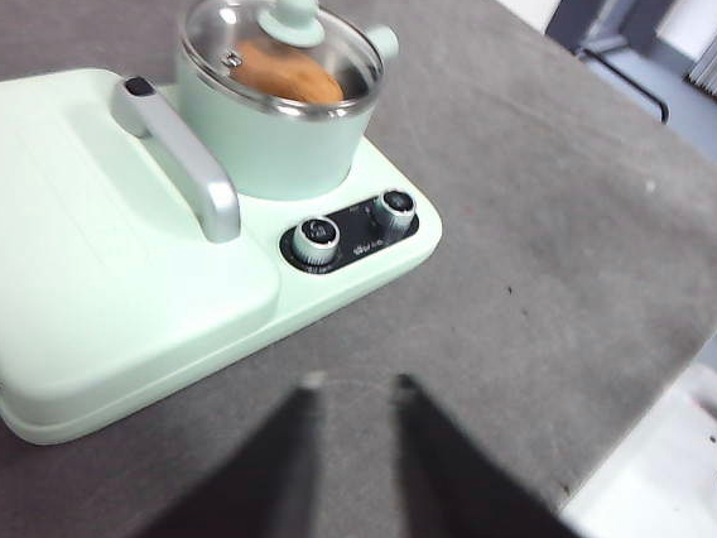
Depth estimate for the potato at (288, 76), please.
43.1 centimeters
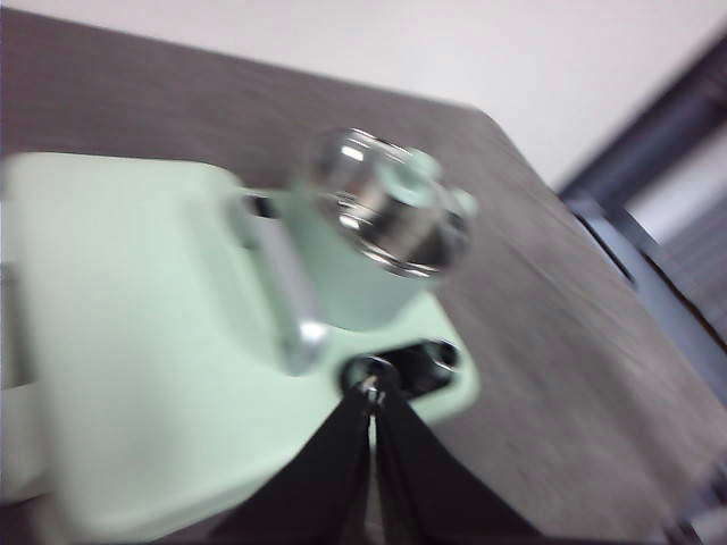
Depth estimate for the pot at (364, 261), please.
37.3 centimeters
